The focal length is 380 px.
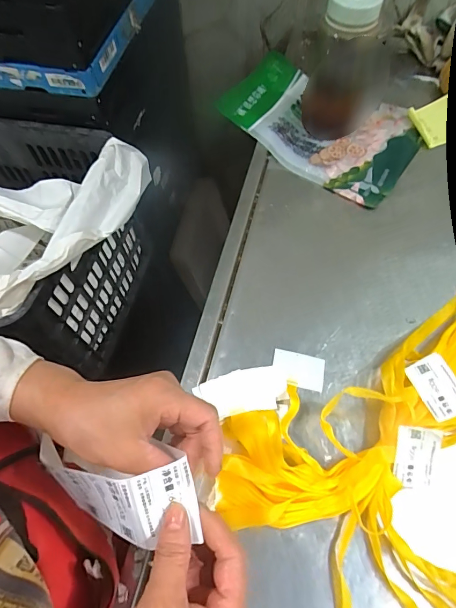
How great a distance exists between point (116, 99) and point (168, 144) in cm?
26.8

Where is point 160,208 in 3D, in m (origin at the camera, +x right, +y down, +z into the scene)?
(-0.153, -0.217, 0.867)

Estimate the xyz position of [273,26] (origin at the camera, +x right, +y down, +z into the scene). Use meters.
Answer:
(0.093, -0.560, 0.768)

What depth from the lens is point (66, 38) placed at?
49.6 cm

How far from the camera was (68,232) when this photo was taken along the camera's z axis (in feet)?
1.59

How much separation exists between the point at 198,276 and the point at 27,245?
36.0cm

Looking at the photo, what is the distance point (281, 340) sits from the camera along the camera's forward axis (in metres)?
0.46

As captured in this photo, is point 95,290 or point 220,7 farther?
point 220,7

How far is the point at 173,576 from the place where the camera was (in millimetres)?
231

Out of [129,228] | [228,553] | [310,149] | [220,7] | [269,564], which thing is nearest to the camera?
[228,553]

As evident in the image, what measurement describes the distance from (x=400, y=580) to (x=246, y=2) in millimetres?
934

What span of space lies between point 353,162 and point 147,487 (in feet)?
1.74

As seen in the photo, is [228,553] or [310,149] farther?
[310,149]

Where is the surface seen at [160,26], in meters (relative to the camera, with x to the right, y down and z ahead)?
(-0.131, -0.535, 0.733)

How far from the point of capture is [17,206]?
1.873ft

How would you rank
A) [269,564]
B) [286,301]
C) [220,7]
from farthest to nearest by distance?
[220,7], [286,301], [269,564]

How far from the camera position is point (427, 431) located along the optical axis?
0.36m

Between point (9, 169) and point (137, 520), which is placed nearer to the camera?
point (137, 520)

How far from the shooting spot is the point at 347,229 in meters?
0.53

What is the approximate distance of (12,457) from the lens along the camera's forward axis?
341 millimetres

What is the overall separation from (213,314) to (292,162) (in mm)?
292

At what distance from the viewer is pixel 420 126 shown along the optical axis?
1.992 feet

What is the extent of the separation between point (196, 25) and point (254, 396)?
0.80 meters
